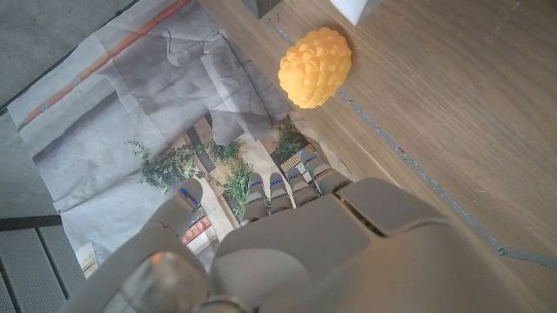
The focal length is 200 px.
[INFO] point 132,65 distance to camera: 721mm
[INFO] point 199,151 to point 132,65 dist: 427mm
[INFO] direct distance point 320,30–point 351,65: 64mm
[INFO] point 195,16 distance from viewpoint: 742mm
